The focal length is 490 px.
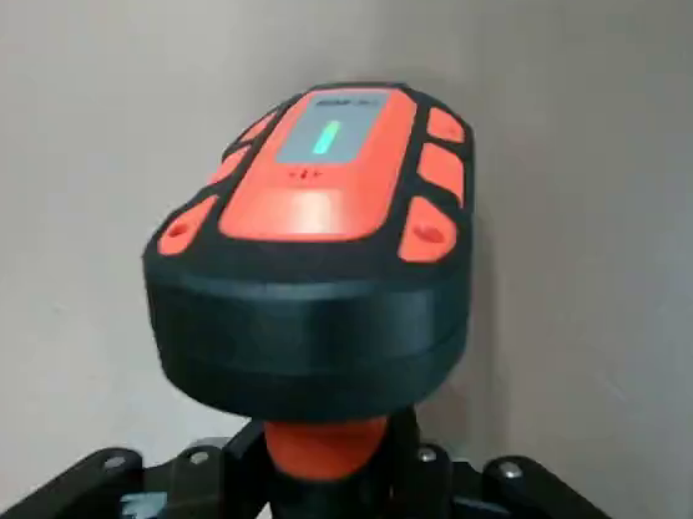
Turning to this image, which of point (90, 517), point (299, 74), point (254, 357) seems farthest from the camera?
point (299, 74)

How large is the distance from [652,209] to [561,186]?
0.040 metres

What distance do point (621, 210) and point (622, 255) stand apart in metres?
0.019

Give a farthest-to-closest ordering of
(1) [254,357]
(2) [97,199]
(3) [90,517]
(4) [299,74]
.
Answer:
(2) [97,199]
(4) [299,74]
(3) [90,517]
(1) [254,357]

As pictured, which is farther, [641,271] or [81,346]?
[81,346]

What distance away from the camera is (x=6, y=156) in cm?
22.2

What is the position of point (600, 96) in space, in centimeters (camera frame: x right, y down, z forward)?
(10.2, -6.6, 18.9)

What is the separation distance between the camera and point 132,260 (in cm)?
22.5

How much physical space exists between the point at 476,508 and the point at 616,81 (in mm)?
172

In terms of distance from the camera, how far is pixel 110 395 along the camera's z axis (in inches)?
9.48

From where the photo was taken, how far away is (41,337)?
238 mm

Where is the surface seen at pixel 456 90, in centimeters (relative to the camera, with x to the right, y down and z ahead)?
(4.5, -6.9, 19.5)

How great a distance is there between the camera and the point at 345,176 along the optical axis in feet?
0.303

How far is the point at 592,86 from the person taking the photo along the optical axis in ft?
0.619

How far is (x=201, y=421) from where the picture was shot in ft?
0.781

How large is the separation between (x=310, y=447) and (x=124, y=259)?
0.527 feet

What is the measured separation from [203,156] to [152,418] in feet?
0.430

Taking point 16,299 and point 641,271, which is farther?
point 16,299

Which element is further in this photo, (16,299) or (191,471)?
(16,299)

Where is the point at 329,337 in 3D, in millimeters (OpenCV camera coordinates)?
(-2, 12, 72)

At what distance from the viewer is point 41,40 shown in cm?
21.0

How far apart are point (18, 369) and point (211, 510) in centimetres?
20.2

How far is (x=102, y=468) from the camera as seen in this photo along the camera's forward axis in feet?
0.343
